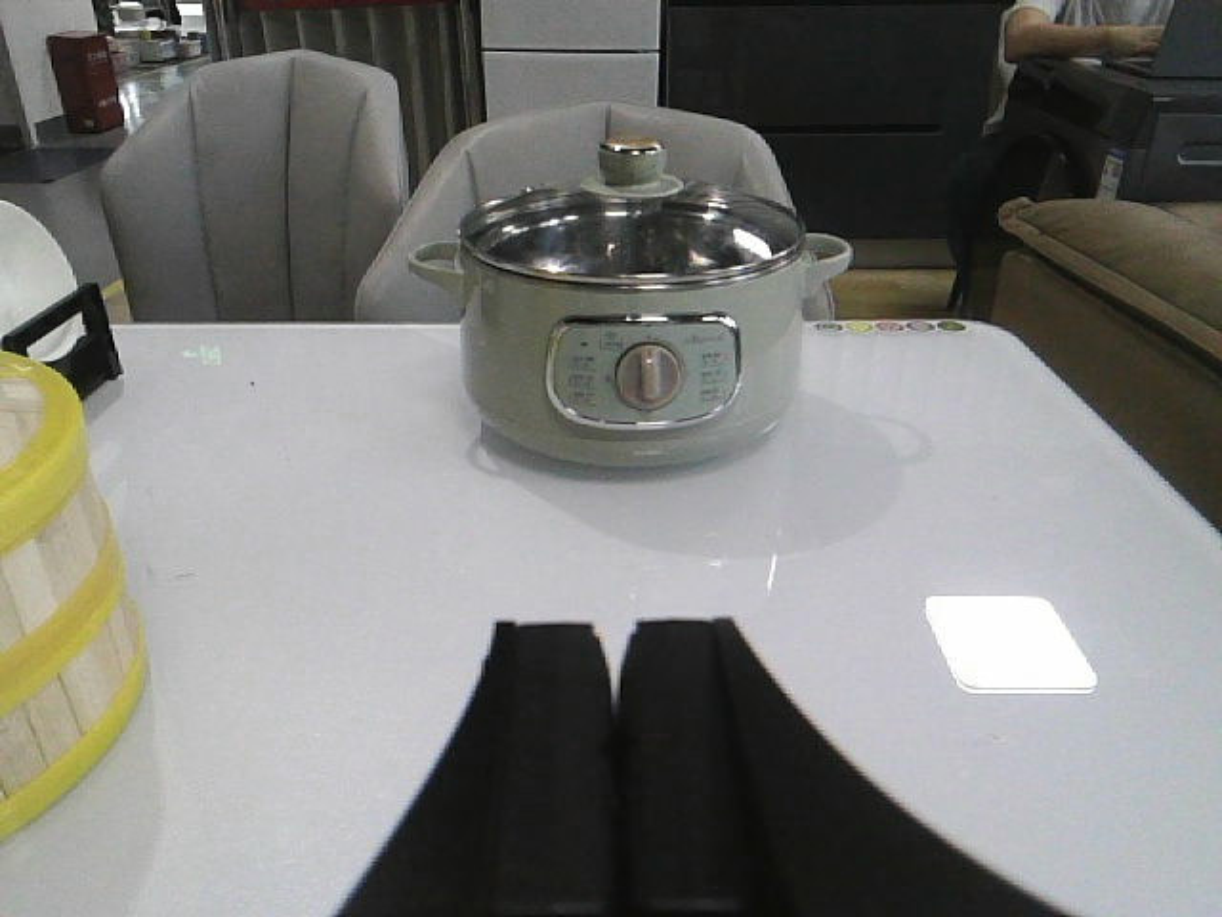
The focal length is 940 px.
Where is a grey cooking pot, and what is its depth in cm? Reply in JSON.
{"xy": [631, 300], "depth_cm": 55.6}
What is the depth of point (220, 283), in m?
1.508
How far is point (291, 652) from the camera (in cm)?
47.7
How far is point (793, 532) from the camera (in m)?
0.571
